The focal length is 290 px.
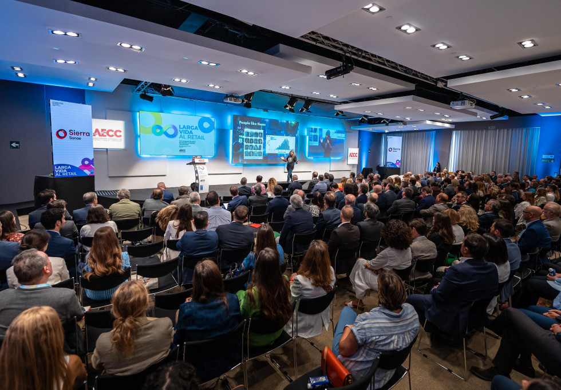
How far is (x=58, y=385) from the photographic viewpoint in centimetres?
147

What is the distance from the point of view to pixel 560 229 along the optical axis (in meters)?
4.48

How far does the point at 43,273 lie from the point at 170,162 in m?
10.1

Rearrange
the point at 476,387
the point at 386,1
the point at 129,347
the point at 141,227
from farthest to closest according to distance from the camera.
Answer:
1. the point at 141,227
2. the point at 386,1
3. the point at 476,387
4. the point at 129,347

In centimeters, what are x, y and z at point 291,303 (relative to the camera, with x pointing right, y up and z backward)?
(9, -91, -244)

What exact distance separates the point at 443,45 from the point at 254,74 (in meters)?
3.92

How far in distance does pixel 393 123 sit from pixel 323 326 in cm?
1604

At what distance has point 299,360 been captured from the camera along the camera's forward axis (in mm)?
2930

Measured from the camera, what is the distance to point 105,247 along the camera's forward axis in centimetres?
285

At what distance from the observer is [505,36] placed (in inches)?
190

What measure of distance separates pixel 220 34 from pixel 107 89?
5.50m

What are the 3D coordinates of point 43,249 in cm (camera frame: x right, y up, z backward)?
(-235, -55, -288)

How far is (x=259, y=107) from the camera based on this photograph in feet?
45.4

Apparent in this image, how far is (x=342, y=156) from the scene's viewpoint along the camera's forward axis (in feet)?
60.1

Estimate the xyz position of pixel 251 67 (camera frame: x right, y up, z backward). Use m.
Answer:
(-0.64, 2.76, -6.31)

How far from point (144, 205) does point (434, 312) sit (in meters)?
5.09

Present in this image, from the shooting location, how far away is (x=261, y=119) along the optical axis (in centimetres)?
1383

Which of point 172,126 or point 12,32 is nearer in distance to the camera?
point 12,32

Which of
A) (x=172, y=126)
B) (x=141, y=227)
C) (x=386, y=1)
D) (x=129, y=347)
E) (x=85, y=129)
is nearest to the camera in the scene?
(x=129, y=347)

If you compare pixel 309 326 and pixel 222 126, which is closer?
pixel 309 326

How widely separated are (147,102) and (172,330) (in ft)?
35.2

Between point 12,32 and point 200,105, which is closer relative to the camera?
point 12,32

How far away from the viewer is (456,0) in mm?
3756
